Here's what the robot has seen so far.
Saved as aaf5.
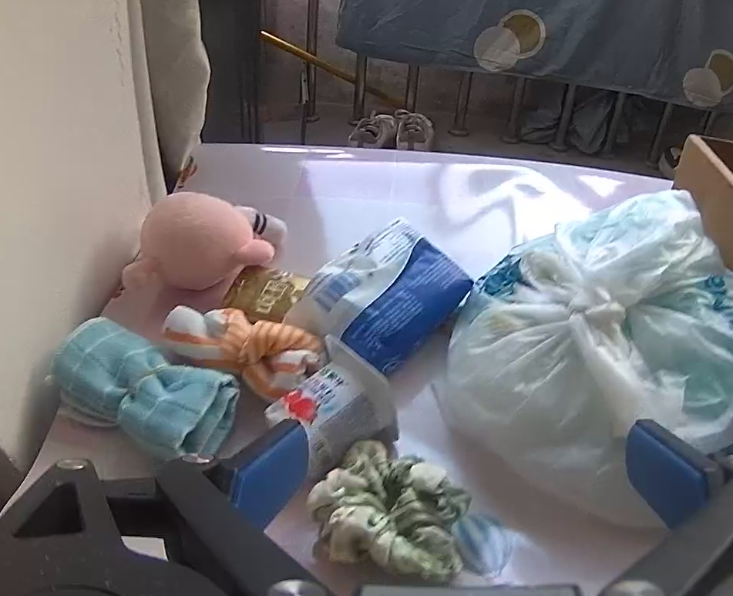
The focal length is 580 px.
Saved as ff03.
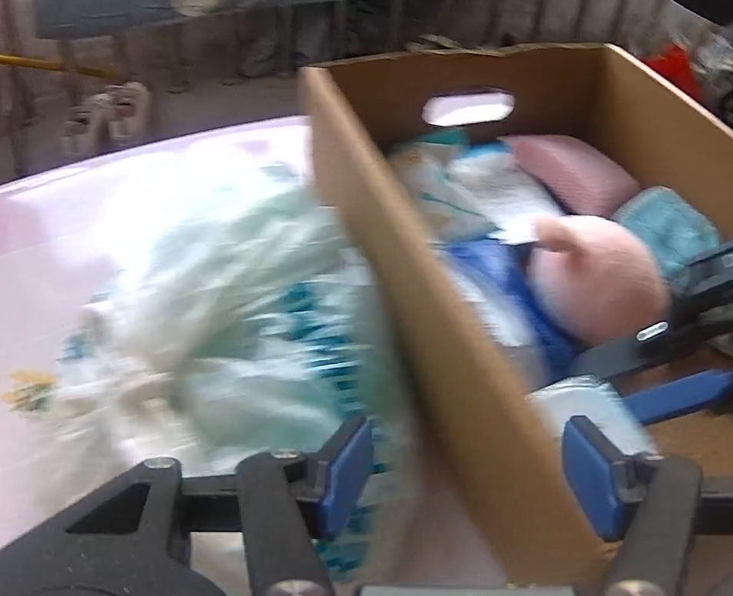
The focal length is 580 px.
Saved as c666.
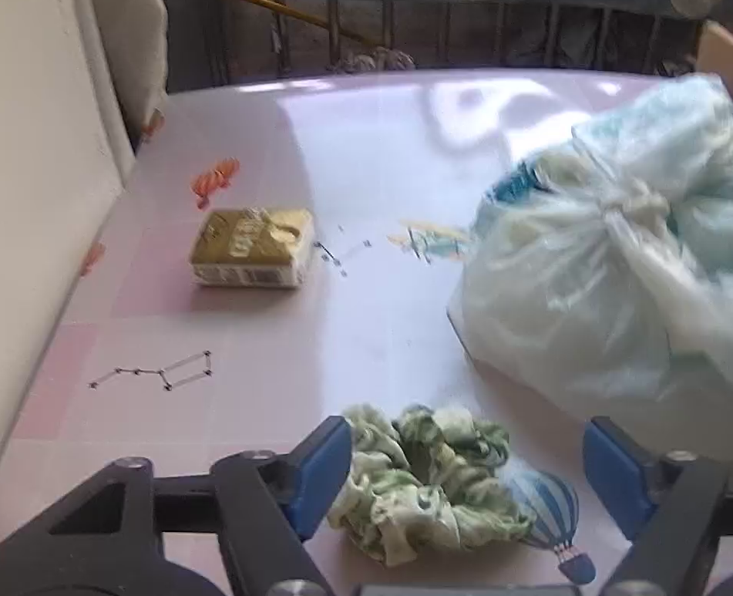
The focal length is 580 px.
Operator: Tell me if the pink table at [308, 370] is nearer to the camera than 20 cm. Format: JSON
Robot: {"estimate": false}
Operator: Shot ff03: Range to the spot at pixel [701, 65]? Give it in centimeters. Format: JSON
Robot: {"estimate_cm": 143.6}
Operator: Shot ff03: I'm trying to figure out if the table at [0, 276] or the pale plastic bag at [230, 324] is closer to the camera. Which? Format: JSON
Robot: {"estimate": "pale plastic bag"}
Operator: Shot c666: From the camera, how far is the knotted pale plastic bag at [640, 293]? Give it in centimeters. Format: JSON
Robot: {"estimate_cm": 25.5}
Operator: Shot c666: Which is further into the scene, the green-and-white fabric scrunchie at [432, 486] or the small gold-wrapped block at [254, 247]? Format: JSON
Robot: {"estimate": "small gold-wrapped block"}
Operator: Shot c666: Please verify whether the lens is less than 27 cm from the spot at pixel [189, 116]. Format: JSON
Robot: {"estimate": false}
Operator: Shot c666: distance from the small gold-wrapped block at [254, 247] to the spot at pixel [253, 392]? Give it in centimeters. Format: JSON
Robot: {"estimate_cm": 9.6}
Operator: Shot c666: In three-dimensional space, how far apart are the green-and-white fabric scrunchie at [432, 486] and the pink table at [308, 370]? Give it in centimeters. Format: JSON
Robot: {"estimate_cm": 12.6}
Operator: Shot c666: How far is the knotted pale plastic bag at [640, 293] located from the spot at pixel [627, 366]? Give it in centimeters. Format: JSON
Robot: {"estimate_cm": 3.7}
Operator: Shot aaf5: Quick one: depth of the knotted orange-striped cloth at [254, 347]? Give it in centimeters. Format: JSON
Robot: {"estimate_cm": 37.4}
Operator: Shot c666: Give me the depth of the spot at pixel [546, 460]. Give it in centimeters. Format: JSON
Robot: {"estimate_cm": 27.1}
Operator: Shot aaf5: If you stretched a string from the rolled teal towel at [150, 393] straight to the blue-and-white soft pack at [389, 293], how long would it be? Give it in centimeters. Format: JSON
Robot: {"estimate_cm": 17.5}
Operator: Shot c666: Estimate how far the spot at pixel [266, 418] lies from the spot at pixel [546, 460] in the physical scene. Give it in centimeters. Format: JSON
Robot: {"estimate_cm": 15.1}
